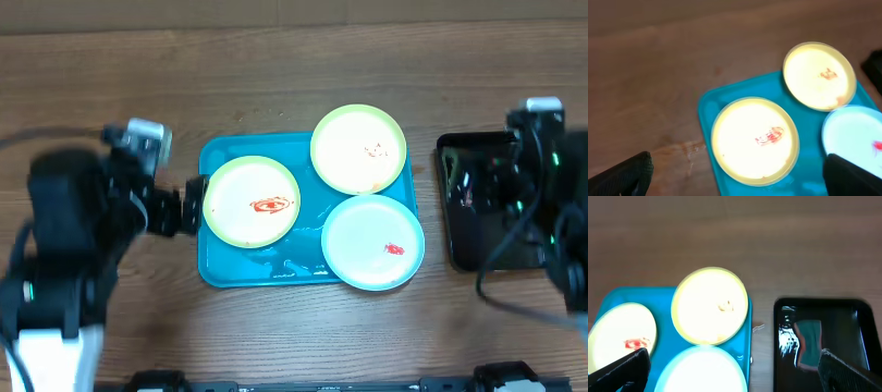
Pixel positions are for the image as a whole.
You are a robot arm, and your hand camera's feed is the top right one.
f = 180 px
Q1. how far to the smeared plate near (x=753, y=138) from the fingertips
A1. ~306 millimeters.

